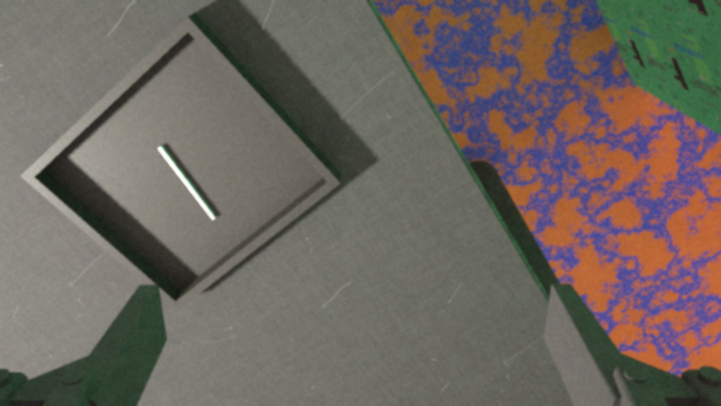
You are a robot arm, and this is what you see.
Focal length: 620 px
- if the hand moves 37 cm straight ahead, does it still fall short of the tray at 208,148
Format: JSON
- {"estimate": false}
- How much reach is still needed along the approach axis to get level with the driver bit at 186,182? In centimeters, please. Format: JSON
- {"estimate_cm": 27.8}
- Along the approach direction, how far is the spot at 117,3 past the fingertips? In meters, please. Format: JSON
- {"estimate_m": 0.284}
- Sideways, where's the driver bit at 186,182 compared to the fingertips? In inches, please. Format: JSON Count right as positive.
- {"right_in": -4.8}
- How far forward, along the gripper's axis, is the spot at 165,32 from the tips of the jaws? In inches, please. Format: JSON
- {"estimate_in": 11.2}
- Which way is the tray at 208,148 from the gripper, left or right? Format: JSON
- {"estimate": "left"}
